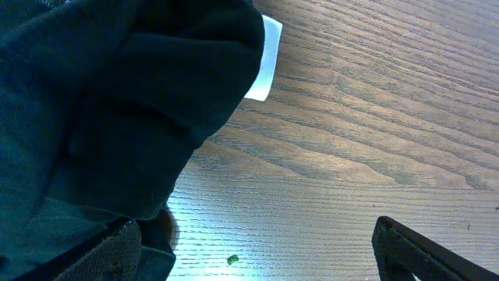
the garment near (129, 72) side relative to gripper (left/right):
left
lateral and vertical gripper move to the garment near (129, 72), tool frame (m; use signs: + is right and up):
-0.06, 0.05
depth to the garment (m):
0.12
